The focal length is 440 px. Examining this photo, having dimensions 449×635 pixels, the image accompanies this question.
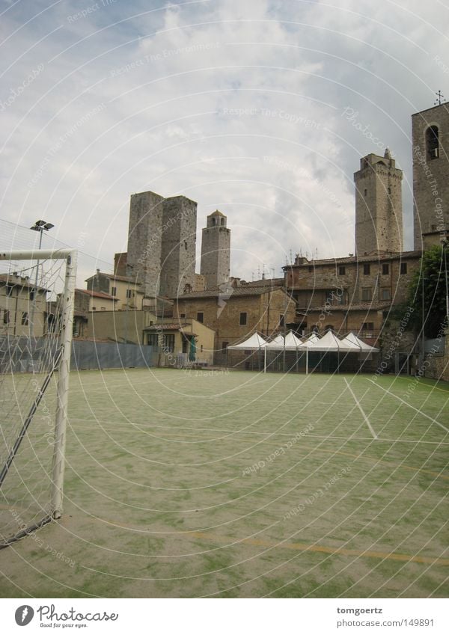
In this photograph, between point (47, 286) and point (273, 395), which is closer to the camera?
point (47, 286)

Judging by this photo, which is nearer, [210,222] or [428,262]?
[428,262]

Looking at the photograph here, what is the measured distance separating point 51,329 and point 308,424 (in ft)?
23.4

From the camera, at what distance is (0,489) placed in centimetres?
494

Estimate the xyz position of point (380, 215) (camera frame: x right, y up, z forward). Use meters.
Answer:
(24.74, 16.25, 69.44)

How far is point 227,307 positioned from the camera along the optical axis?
46438 mm

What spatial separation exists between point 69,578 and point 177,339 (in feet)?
130

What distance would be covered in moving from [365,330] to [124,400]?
1318 inches

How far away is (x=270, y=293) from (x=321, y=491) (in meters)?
40.4

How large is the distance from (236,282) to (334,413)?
139 feet

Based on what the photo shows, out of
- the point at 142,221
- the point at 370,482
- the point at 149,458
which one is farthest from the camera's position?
the point at 142,221

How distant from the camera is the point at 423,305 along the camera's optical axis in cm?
3366

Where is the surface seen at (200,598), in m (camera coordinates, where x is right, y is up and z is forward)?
(-0.16, -1.87, 2.91)

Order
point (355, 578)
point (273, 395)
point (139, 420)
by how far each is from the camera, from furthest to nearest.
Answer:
point (273, 395)
point (139, 420)
point (355, 578)

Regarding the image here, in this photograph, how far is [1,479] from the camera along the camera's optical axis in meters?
4.62

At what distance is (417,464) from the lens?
22.5 feet

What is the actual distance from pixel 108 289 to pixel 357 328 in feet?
98.1

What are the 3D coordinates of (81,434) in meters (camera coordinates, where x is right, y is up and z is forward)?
(-2.87, -2.36, 8.81)

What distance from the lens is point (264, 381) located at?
26516mm

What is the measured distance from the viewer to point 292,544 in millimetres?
3869

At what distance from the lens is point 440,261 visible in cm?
3412

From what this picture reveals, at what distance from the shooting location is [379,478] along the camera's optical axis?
237 inches
